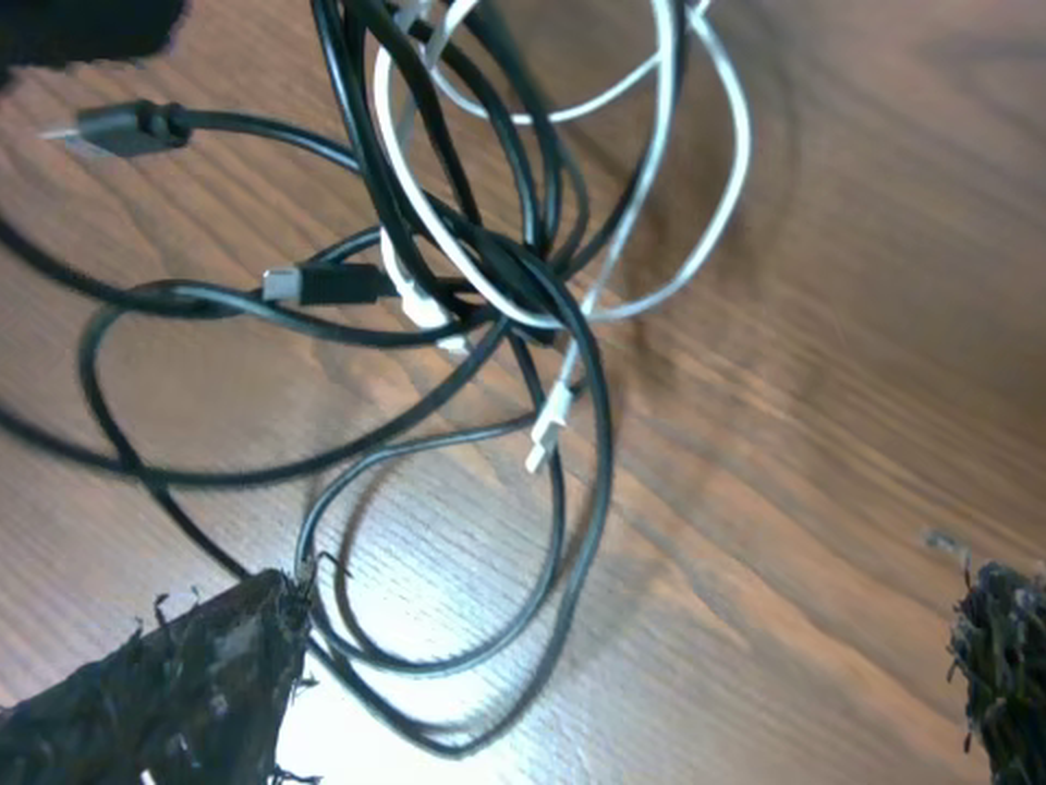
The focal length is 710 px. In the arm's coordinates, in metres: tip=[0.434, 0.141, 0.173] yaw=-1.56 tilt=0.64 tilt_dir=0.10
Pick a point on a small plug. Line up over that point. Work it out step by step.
Small plug: at (131, 129)
Going straight down, the gripper lands at: (649, 580)
Error right in the image: about -0.099 m
Error up in the image: about 0.093 m
Image right, in the arm's axes = (cos(yaw), sin(yaw)) = (cos(-1.56), sin(-1.56)) = (0.011, -1.000)
Image up, in the arm's axes = (-sin(yaw), cos(yaw)) = (1.000, 0.011)
Move = error right * image right + error up * image up = -0.099 * (0.011, -1.000) + 0.093 * (1.000, 0.011) = (0.092, 0.100) m
Goal = tip + move = (0.434, 0.141) + (0.092, 0.100) = (0.526, 0.241) m
Distance to move = sqrt(0.092^2 + 0.100^2) = 0.136 m
Lined up already (within 0.02 m)? 0.136 >= 0.02, so no
